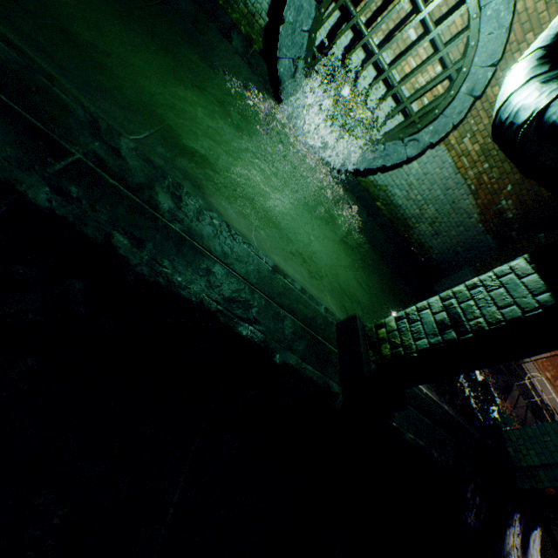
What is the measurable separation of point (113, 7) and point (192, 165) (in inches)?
101

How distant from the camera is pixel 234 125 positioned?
432cm

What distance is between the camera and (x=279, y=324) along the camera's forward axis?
197 cm

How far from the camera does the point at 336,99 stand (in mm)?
5211

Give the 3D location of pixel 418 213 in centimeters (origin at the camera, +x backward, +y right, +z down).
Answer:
(-658, 330, -155)

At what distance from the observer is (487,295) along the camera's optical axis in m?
1.86

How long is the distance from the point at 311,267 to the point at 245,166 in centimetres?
175

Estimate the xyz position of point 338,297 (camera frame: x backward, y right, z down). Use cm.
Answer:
(-379, 81, 25)

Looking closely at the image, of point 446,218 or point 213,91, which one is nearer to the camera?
point 213,91

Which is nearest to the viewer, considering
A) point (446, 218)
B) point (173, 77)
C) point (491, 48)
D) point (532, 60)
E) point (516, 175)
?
point (532, 60)

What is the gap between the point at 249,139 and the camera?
4.44 m

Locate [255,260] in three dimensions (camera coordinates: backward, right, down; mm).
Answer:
(-2143, -177, -144)

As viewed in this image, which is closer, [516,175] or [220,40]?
[220,40]

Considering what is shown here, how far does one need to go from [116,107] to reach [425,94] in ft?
17.0

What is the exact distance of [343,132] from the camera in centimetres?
540

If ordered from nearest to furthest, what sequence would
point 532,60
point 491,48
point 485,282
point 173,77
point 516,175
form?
1. point 485,282
2. point 532,60
3. point 173,77
4. point 491,48
5. point 516,175

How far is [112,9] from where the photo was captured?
132 inches

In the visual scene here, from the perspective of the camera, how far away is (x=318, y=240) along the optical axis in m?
4.69

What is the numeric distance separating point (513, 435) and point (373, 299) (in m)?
3.43

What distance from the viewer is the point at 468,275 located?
728 cm

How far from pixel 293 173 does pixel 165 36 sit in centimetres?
257

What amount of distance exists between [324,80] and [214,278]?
4.84 metres
